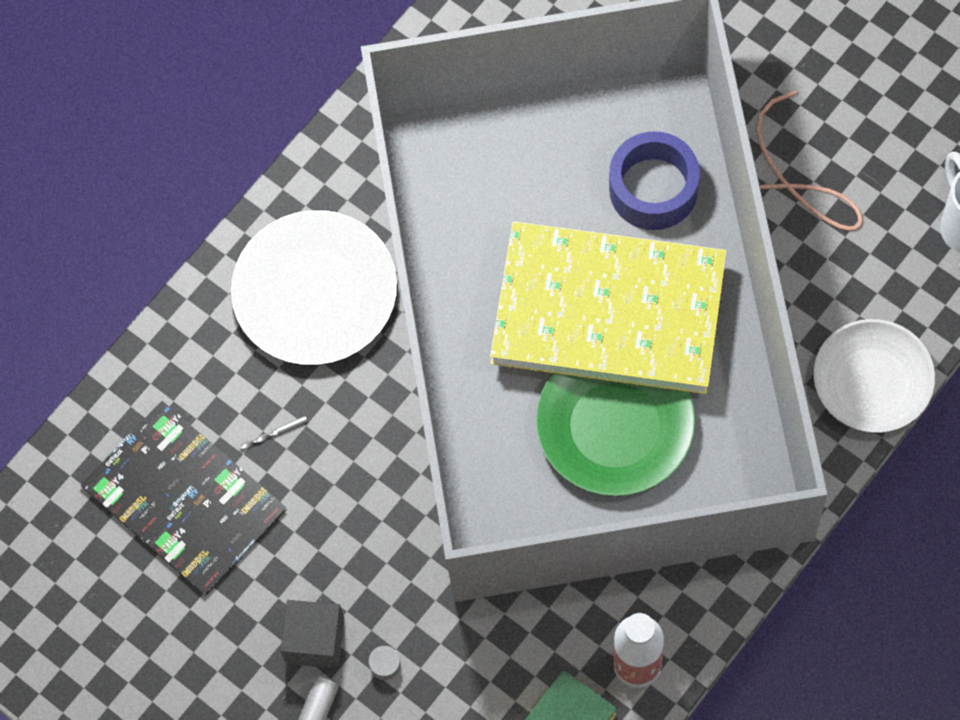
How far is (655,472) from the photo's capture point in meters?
2.861

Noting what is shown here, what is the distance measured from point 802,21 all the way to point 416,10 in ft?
1.500

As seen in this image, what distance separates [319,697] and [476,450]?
1.083 feet

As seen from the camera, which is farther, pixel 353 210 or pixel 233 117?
pixel 233 117

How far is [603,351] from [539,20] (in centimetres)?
37.5

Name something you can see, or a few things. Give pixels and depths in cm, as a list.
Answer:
- book (608,307): 289.9 cm

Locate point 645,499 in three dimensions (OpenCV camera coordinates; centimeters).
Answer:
(18.3, 15.4, 286.8)

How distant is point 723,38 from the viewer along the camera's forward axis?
9.430 feet

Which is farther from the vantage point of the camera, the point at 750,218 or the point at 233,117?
the point at 233,117

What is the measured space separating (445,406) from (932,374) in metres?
0.542

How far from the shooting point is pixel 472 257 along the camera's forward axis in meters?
2.977

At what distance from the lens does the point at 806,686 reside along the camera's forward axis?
12.257ft

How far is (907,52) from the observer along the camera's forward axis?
3047mm

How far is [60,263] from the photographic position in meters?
4.016

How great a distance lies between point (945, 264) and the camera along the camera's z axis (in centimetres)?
295.2

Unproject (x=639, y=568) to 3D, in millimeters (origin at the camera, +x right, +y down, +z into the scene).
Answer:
(174, 227, 2835)

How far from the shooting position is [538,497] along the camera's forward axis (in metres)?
2.874
